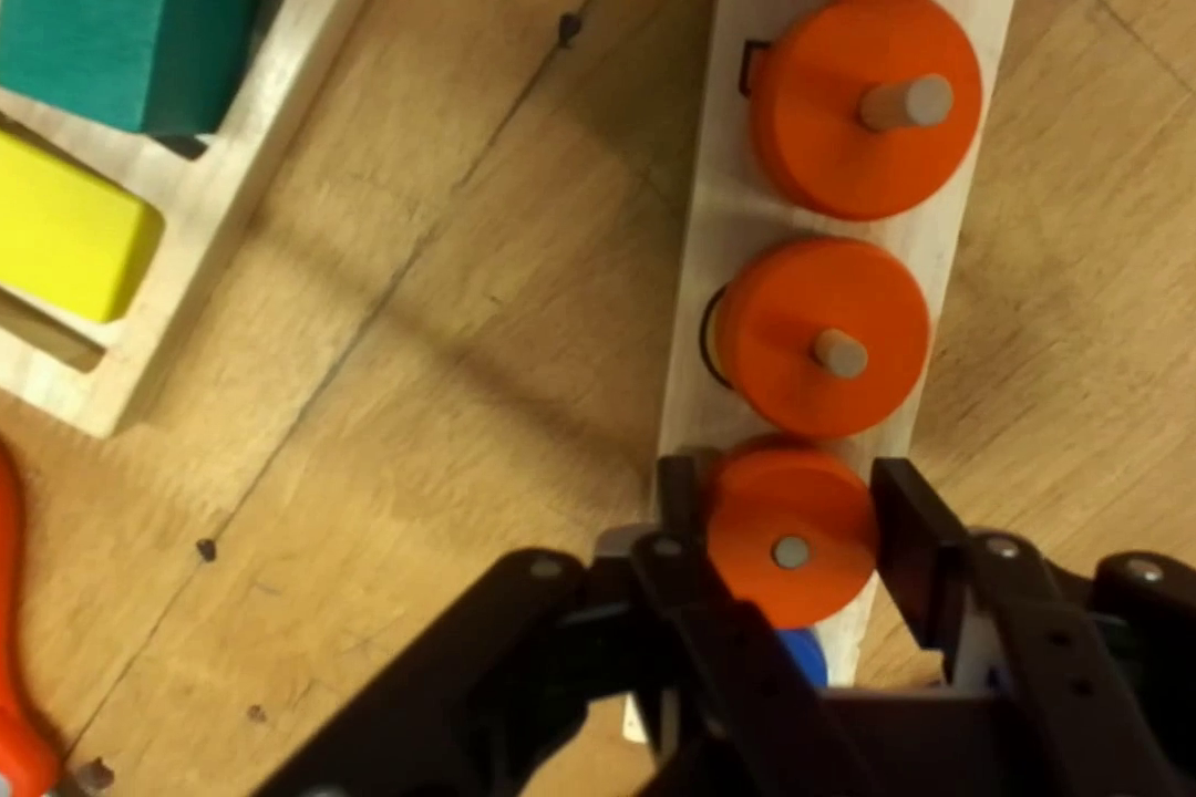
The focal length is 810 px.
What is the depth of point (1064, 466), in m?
0.190
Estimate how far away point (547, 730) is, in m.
0.118
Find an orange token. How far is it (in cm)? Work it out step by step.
Location: (865, 92)
Edges: (751, 110), (981, 110)
Span in pixels = 981 - 751 = 230 px
Actual span: about 3.8 cm
Depth = focal length * actual span / span in pixels = 810 * 3.8 / 230 = 13.4 cm
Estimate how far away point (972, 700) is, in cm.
9.7
